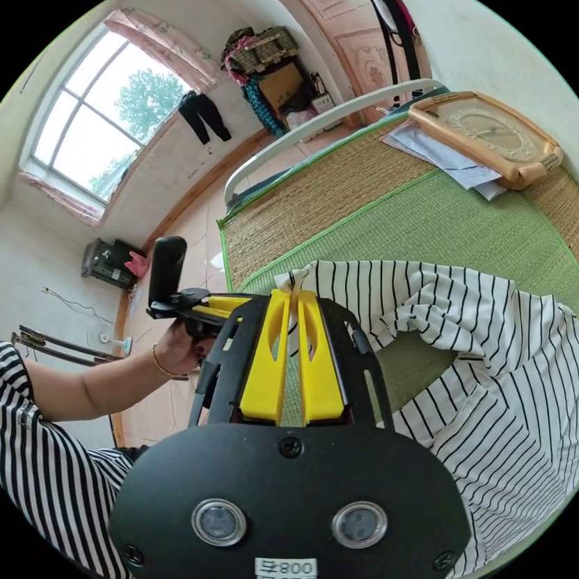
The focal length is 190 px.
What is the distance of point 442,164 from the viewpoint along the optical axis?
0.28 m

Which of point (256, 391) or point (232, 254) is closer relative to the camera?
point (256, 391)

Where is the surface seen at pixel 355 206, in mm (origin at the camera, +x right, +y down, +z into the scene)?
(132, -167, 357)

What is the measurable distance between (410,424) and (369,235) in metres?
0.30

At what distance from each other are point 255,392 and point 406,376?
243 mm

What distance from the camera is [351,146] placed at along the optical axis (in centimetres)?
42.6

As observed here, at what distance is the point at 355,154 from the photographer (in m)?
0.41

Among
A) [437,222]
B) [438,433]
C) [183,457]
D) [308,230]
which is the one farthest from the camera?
[308,230]

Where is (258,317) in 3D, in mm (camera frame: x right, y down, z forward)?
(-15, 14, 94)

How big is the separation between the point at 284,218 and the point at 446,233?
0.33 metres

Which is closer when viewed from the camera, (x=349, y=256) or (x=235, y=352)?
(x=235, y=352)

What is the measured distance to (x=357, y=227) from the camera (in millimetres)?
337

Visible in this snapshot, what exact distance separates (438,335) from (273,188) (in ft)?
1.67

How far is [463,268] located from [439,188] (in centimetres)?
18.0

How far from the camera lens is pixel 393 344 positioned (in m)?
0.24

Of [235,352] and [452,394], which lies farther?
[452,394]

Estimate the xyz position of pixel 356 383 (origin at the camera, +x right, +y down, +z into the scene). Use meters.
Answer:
(0.025, 0.035, 0.065)

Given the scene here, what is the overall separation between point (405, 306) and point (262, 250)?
1.032ft

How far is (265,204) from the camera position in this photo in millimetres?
489

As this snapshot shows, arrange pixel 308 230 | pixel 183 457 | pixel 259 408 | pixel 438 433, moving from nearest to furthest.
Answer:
pixel 183 457
pixel 259 408
pixel 438 433
pixel 308 230

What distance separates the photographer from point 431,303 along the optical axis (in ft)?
0.73

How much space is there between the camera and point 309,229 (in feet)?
1.28

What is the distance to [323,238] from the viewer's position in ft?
1.19
